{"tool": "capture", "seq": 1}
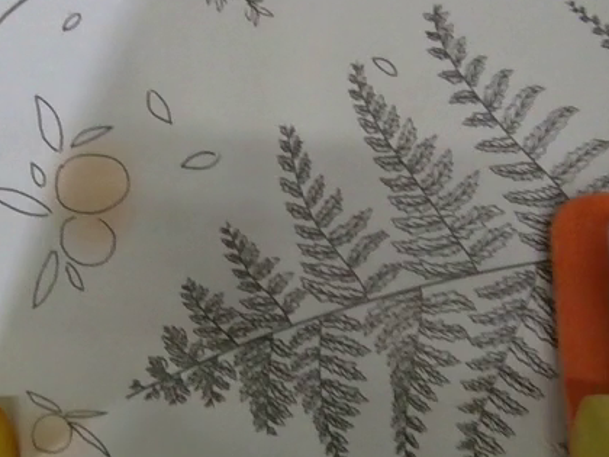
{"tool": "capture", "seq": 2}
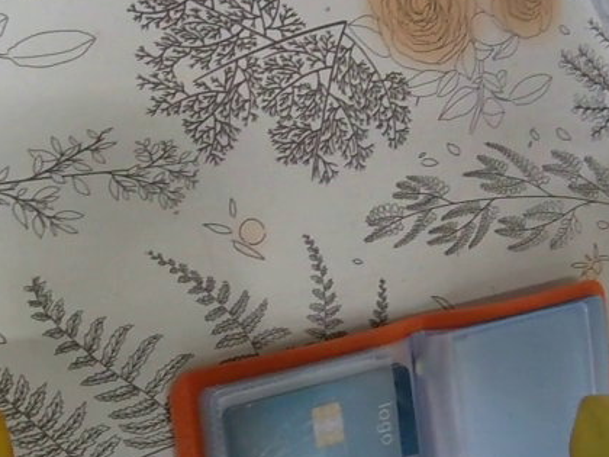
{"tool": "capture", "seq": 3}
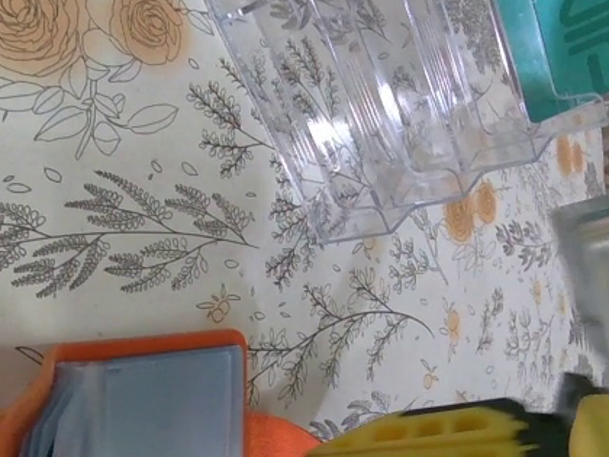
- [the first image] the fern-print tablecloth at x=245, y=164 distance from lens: 10 cm
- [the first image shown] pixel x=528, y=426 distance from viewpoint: 11 cm
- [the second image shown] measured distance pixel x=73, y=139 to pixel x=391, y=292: 10 cm
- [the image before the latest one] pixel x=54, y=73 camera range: 13 cm
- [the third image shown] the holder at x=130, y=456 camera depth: 16 cm
